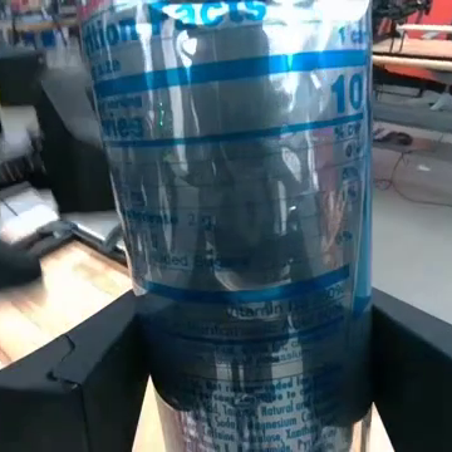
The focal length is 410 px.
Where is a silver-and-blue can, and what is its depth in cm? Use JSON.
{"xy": [241, 215], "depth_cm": 6.7}
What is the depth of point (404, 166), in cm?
299.4
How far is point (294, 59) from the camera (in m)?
0.062
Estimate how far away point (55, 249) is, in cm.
80.2
